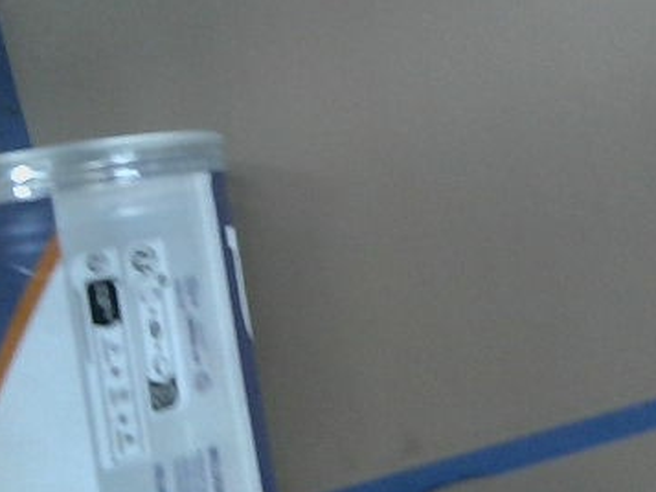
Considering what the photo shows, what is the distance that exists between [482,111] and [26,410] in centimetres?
15.8

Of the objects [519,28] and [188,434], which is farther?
[519,28]

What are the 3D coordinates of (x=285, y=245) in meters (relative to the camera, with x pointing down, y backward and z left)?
(0.000, -0.255, 0.013)

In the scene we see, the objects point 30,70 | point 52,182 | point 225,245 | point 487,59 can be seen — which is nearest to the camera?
point 52,182

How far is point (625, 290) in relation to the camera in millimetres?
275

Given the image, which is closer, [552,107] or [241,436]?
[241,436]

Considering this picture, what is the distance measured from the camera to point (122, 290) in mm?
185

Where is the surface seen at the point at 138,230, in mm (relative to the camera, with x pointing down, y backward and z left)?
(-3, -186, 42)

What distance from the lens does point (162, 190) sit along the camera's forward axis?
0.189 m

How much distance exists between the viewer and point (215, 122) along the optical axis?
250 millimetres

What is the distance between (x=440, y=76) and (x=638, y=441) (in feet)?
0.434

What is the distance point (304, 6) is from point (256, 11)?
0.014 meters

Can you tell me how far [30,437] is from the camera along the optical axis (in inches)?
7.24

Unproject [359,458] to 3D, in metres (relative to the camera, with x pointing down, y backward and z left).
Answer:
(0.064, -0.262, -0.009)

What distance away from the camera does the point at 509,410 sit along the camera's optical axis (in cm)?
27.0

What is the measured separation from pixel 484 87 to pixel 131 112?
107 mm

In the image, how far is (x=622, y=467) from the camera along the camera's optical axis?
278 millimetres

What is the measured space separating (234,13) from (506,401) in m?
0.144

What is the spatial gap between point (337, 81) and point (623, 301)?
0.375 ft

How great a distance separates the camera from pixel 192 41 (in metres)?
0.248

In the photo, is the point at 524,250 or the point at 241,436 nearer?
the point at 241,436

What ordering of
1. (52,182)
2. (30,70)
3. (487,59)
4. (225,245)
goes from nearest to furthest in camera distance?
1. (52,182)
2. (225,245)
3. (30,70)
4. (487,59)

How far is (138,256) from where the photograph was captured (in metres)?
0.186
